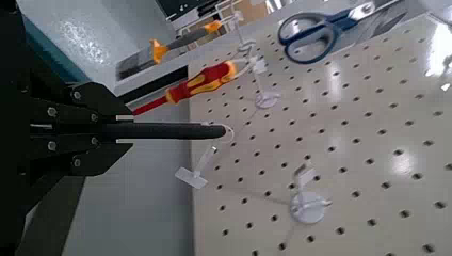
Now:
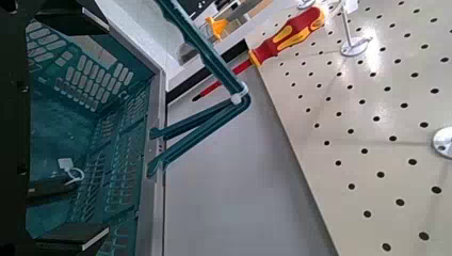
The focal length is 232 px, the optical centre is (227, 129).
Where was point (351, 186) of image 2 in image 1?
[226, 231]
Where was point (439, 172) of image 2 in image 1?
[289, 231]
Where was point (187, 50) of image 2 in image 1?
[126, 67]
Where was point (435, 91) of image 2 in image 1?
[307, 157]
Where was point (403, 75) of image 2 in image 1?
[292, 136]
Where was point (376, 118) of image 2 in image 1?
[262, 172]
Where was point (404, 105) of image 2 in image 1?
[284, 164]
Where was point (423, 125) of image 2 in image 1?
[291, 186]
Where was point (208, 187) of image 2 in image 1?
[118, 208]
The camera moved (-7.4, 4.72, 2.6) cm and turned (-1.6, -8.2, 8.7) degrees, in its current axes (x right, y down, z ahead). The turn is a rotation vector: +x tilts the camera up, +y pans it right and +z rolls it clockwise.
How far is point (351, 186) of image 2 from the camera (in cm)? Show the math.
In image 1: (226, 231)
Lens distortion: small
Without the rotation = (226, 231) rotated by (1.6, 8.2, -8.7) degrees = (274, 221)
Parallax in x = 274 - 351 = -77 px
Pixels from centre = 274 - 227 = 47 px
Depth = (focal length · move right - pixels from centre · move ahead) / parallax = (232 · (-7.4) - 47 · 2.6) / (-77) = (-1716.8 - 122.2) / (-77) = -1839 / (-77) = 23.9 cm
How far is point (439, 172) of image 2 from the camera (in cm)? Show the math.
In image 1: (289, 231)
Lens distortion: small
Without the rotation = (289, 231) rotated by (1.6, 8.2, -8.7) degrees = (340, 215)
Parallax in x = 340 - 439 = -99 px
Pixels from centre = 340 - 227 = 113 px
Depth = (focal length · move right - pixels from centre · move ahead) / parallax = (232 · (-7.4) - 113 · 2.6) / (-99) = (-1716.8 - 293.8) / (-99) = -2010.6 / (-99) = 20.3 cm
